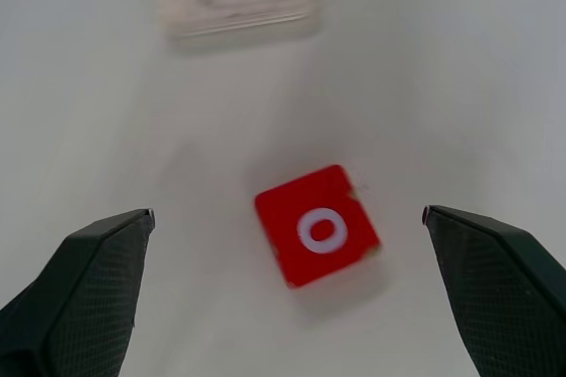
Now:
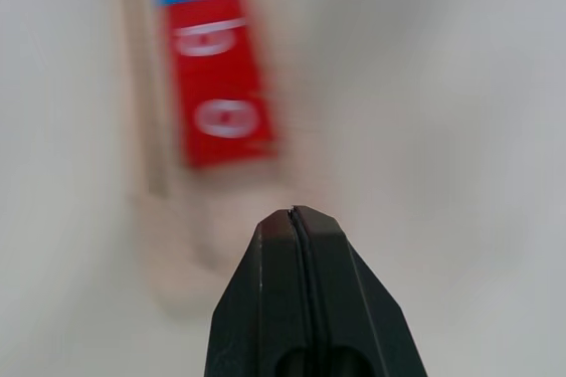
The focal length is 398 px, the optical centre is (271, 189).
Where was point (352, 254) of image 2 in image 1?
on the gripper
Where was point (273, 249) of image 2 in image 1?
on the gripper
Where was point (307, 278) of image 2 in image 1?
on the gripper
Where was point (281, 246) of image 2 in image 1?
on the gripper
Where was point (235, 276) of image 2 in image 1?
on the gripper
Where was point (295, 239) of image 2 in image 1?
on the gripper
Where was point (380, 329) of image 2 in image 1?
on the gripper
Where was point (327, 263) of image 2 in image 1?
on the gripper
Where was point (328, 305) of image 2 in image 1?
on the gripper
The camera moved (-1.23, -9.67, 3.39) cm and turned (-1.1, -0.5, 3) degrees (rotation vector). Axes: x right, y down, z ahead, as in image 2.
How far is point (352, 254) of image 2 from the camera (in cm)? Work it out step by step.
Match in image 1: it moves with the camera, so can't triangulate
Estimated depth ≈ 7.3 cm
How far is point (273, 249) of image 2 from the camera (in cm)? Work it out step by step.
Match in image 1: it moves with the camera, so can't triangulate
Estimated depth ≈ 7.3 cm
